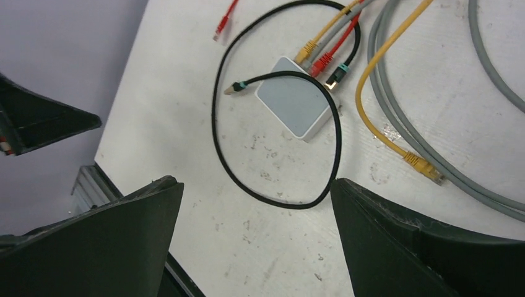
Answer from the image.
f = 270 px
The forward offset of the yellow plug at (423, 167) from the gripper's fingertips along the gripper's axis is 7.6 cm.
Counting only the direction the gripper points, the red plug at (321, 63) is ahead of the jaw tips by 21.3 cm.
The sideways correction needed to align the end effector with the red plug at (321, 63) is 8.0 cm to the right.
To be in line with the yellow plug at (423, 167), the fingertips should slide 16.8 cm to the right.
